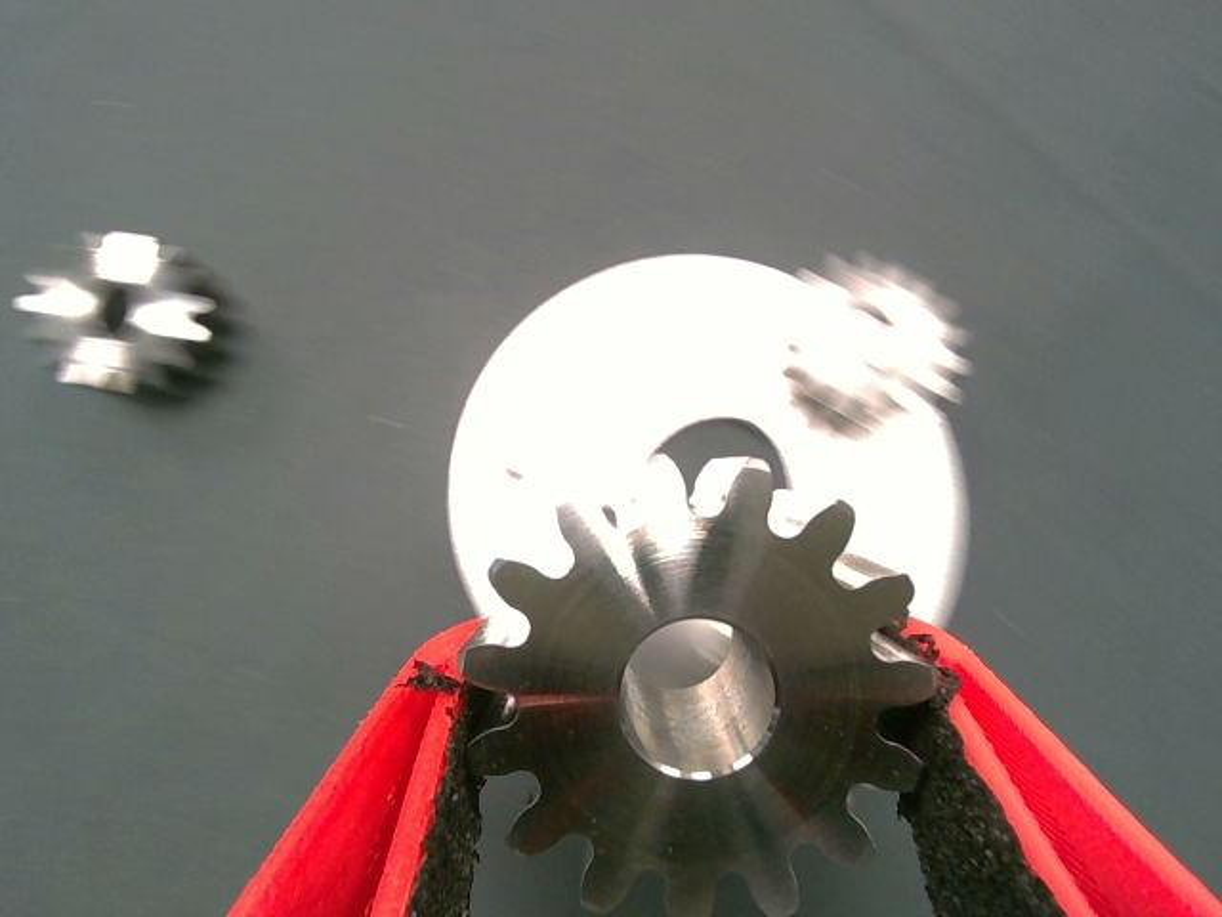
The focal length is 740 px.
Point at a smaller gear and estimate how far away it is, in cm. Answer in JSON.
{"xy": [128, 323], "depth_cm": 19.1}
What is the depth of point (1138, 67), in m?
0.246
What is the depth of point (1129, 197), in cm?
24.0
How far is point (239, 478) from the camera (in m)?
0.210
